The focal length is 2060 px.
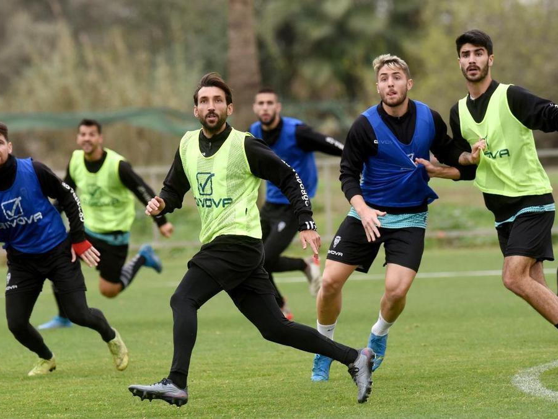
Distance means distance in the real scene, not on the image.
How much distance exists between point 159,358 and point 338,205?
2463cm

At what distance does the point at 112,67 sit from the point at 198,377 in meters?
43.4

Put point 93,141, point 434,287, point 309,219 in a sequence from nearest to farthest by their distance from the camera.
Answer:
point 309,219
point 93,141
point 434,287

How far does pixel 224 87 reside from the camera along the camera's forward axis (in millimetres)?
13537

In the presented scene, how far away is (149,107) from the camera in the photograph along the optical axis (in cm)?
5713

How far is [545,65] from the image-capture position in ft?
214

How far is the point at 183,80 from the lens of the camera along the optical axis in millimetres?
63857

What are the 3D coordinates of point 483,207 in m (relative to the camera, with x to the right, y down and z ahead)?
(4.18, -0.05, 42.06)

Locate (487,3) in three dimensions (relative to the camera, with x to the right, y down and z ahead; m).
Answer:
(6.85, -6.75, 67.61)

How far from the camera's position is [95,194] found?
23425 mm

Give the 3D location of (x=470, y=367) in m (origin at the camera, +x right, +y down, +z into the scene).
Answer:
(1.46, 1.20, 15.71)

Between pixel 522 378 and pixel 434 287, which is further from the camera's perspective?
pixel 434 287

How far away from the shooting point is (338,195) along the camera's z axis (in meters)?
43.0

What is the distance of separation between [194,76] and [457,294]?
4303cm

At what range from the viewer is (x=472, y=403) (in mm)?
12836

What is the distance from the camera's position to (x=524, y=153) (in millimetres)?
14887

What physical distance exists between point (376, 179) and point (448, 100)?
2063 inches

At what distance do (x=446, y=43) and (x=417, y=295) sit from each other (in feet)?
138

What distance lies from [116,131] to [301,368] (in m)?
37.5

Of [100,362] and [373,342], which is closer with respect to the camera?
[373,342]

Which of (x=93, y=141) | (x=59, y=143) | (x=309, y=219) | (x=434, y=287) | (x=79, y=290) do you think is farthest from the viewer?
(x=59, y=143)

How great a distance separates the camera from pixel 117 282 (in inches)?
954

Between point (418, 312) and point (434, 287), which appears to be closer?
point (418, 312)
